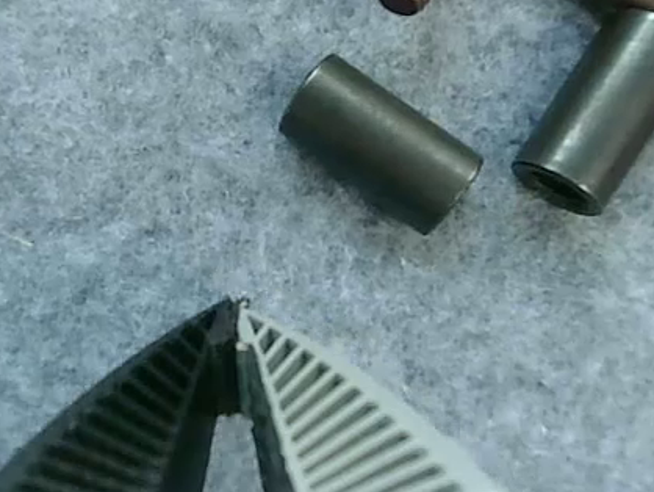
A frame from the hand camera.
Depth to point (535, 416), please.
~13.4 centimeters
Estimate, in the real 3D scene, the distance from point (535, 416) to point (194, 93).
~8.8 centimeters
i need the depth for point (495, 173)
~13.6 centimeters
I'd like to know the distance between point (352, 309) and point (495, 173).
~3.7 centimeters
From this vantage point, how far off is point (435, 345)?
~13.4 centimeters
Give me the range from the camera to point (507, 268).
~13.5 centimeters
